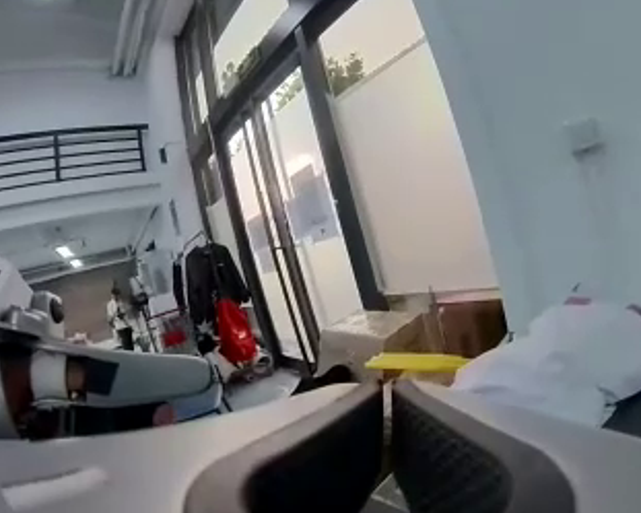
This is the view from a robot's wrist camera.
[INFO] greater camera distance (pixel (165, 153), pixel (606, 151)): pixel (165, 153)
[INFO] depth of pixel (126, 231) (cm): 449
[INFO] pixel (213, 167) distance from viewpoint (cm): 325
[INFO] farther of pixel (532, 207) and pixel (289, 229): pixel (289, 229)
[INFO] estimated depth of pixel (421, 231) (cm): 147
[INFO] est. distance pixel (606, 151) to pixel (532, 207) (cm): 26
